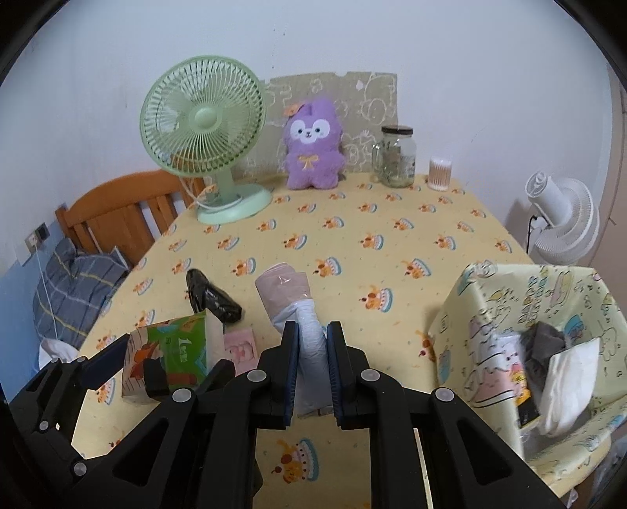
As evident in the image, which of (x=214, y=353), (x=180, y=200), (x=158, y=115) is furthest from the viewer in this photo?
(x=180, y=200)

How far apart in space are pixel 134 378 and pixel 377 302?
241 millimetres

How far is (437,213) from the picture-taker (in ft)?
1.325

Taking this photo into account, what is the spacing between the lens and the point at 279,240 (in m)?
0.380

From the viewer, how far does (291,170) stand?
521 mm

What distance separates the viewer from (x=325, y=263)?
0.323 m

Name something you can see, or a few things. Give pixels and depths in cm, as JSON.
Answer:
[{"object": "bag roll", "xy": [298, 309], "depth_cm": 12.6}, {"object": "bin", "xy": [470, 313], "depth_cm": 12.8}]

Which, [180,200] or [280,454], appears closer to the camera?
[280,454]

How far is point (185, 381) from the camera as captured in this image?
110 mm

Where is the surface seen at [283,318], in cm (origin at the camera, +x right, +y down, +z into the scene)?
(-1.5, 2.7, 13.0)

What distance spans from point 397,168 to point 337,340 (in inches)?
19.23

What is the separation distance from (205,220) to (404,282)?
1.302ft

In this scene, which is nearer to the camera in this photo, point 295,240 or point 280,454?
point 280,454

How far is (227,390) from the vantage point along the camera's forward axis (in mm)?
68

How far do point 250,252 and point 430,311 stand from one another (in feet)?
0.867

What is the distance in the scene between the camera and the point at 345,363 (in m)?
0.085

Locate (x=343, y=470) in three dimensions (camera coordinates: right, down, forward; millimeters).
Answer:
(24, 151, 133)

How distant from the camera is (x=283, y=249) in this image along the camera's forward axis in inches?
14.15
